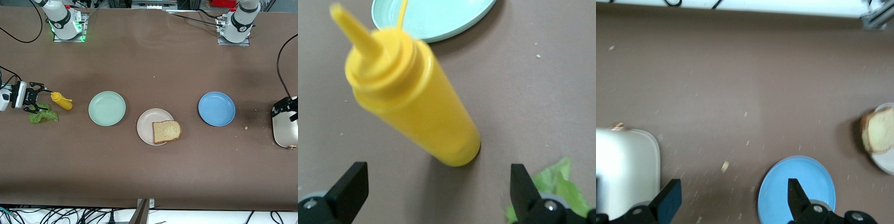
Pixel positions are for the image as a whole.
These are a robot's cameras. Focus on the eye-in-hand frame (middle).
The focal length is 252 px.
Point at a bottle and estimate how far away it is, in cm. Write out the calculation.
Location: (418, 104)
Edge pixels: (357, 100), (441, 67)
Span in pixels = √((441 - 357)² + (100 - 67)²) = 90 px
True span ≈ 4.8 cm
Depth = focal length · true span / span in pixels = 252 · 4.8 / 90 = 13.4 cm
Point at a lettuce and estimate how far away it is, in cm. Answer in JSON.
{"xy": [560, 188], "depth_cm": 19.3}
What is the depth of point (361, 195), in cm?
14.0
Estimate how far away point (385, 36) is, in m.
0.13
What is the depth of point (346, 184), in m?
0.12
